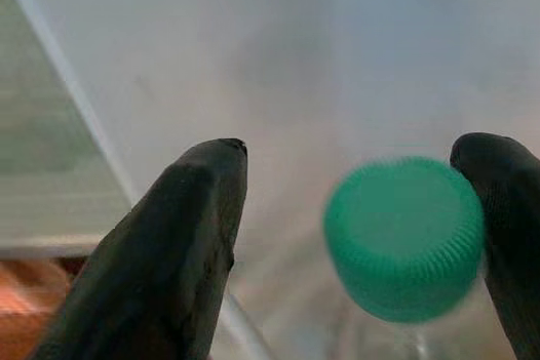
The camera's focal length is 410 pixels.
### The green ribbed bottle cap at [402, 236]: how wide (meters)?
About 0.030 m

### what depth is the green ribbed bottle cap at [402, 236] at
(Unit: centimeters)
About 7.8 cm

